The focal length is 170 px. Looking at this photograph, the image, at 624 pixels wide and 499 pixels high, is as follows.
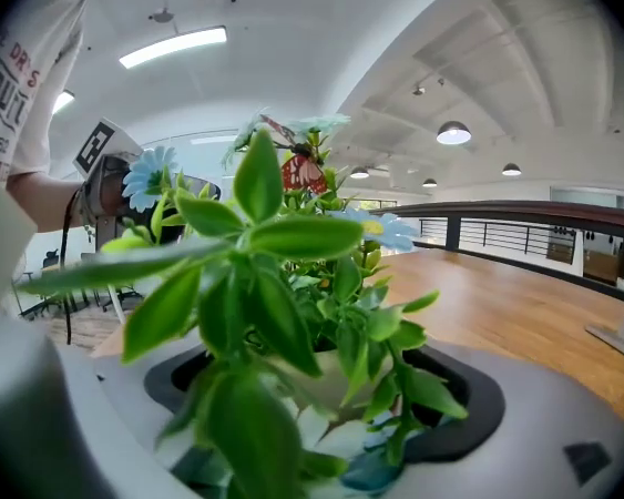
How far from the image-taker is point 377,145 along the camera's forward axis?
15.002 ft

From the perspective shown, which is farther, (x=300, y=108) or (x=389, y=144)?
(x=389, y=144)

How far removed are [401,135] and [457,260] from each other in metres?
5.17

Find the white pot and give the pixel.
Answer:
(329, 383)

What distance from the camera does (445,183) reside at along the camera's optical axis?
5.21 metres

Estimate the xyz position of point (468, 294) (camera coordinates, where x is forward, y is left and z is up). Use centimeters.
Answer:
(24.6, -30.1, -8.3)

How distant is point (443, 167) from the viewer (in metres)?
4.97

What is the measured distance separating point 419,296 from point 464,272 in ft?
0.78

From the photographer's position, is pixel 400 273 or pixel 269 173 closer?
pixel 269 173

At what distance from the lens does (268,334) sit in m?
0.08

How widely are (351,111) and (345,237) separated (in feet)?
6.95

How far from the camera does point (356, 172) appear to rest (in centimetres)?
439.5

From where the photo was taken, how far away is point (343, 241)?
91mm

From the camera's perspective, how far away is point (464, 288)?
0.27 meters

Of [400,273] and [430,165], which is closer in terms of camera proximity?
[400,273]

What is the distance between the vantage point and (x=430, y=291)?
28.3 centimetres

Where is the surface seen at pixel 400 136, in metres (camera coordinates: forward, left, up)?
(3.993, -2.511, 3.248)

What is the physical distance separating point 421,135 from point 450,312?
18.605ft
